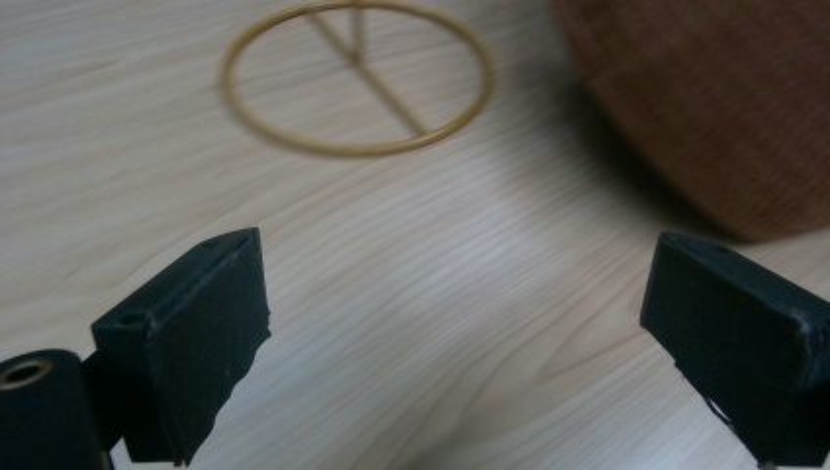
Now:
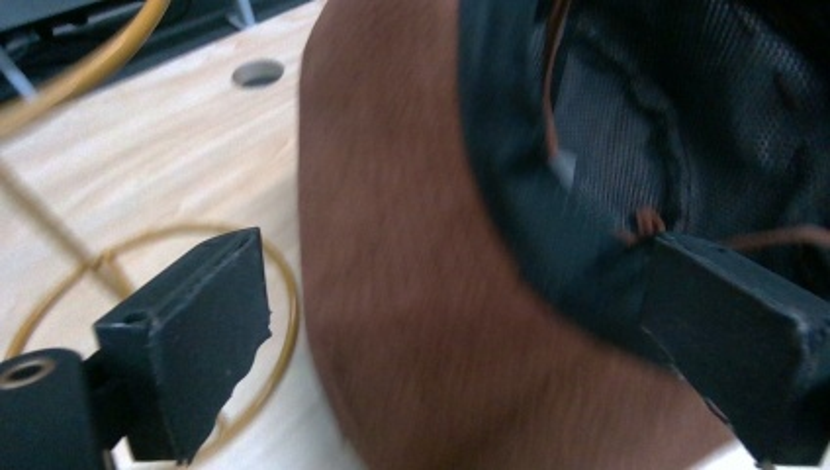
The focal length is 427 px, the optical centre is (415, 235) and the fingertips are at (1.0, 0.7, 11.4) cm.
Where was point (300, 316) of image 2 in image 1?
[493, 85]
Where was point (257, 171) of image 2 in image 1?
out of view
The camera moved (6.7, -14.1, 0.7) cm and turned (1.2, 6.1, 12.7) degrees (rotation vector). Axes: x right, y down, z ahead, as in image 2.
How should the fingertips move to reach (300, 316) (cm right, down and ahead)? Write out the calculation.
In image 1: (493, 85)
Lens distortion: small
Corrected for the turn = (493, 85) rotated by (-1.2, -6.1, -12.7) degrees = (414, 88)
Shift in y = 88 - 316 = -228 px
Pixels from centre = 88 - 235 = -147 px
Depth = (focal length * move down - pixels from centre * move ahead) / shift = (427 * (-14.1) - (-147) * 0.7) / (-228) = (-6020.7 - (-102.9)) / (-228) = -5917.8 / (-228) = 26.0 cm
Right of the camera = (x - centre x) * depth / focal length = (300 - 415) * 26.0 / 427 = -7.0 cm
Down from the camera = (y - centre y) * depth / focal length = (316 - 235) * 26.0 / 427 = 4.9 cm
From the fingertips = (right, down, depth) - fingertips = (-7.0, 4.9, 26.0) - (1.0, 0.7, 11.4) = (-8.0, 4.2, 14.6) cm
Is that point where the fingertips would close? no
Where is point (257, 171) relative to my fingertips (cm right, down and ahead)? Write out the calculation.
In image 1: out of view, so can't triangulate
Depth: about 33.4 cm
Right of the camera = (x - centre x) * depth / focal length = (257 - 415) * 33.4 / 427 = -12.4 cm
Down from the camera = (y - centre y) * depth / focal length = (171 - 235) * 33.4 / 427 = -5.0 cm
From the fingertips = (right, down, depth) - fingertips = (-12.4, -5.0, 33.4) - (1.0, 0.7, 11.4) = (-13.4, -5.7, 22.0) cm
Is that point where the fingertips would close? no
